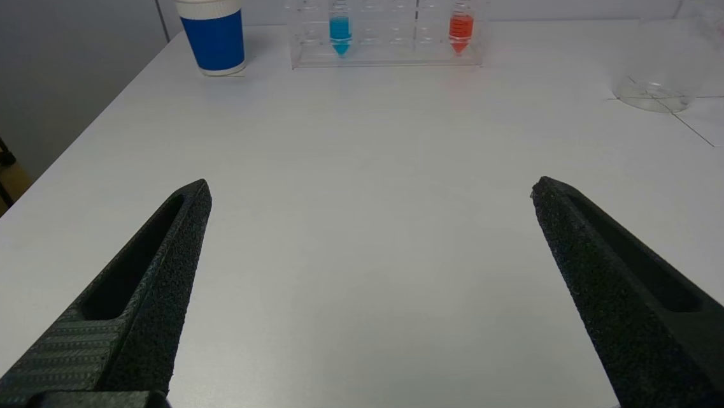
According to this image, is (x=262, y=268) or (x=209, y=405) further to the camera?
(x=262, y=268)

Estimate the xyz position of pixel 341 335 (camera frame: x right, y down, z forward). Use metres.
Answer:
(-0.012, 0.076, 0.236)

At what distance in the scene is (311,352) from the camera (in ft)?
0.749

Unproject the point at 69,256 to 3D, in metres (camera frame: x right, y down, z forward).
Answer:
(-0.208, 0.037, 0.280)

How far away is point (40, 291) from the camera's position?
25.8 cm

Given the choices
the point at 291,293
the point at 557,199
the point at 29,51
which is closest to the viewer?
the point at 557,199

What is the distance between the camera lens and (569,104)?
1.453 ft

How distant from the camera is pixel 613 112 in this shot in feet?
1.413

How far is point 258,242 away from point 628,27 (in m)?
0.646

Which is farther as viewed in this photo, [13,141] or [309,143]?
[13,141]

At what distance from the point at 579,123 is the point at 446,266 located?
9.59 inches

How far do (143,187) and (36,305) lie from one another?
0.120 metres

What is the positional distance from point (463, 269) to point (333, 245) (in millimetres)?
88

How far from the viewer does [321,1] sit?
0.605 meters

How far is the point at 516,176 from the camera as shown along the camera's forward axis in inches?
13.69

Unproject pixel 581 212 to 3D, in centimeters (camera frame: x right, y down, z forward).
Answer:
(5.5, 0.2, 10.4)

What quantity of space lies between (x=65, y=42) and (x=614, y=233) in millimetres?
882

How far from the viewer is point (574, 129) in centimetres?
40.5

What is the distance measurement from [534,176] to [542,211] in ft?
0.815

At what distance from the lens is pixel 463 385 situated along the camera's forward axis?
0.707 feet

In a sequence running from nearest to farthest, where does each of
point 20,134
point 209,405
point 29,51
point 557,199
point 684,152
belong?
point 557,199 → point 209,405 → point 684,152 → point 29,51 → point 20,134

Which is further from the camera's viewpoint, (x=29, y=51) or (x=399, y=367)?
(x=29, y=51)

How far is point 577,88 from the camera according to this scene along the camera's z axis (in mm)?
471
